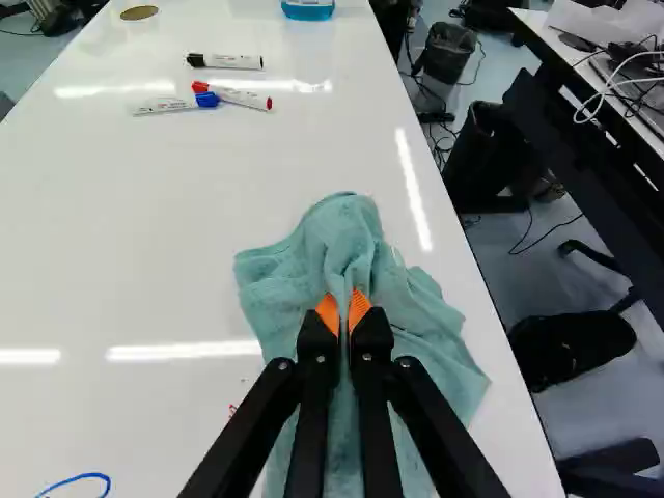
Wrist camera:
Q: is point (349, 58) behind point (407, 230) depth-wise
A: yes
Q: is point (88, 219) behind point (231, 146) depth-wise
A: no
Q: is point (121, 25) behind point (607, 420) depth-wise
A: no
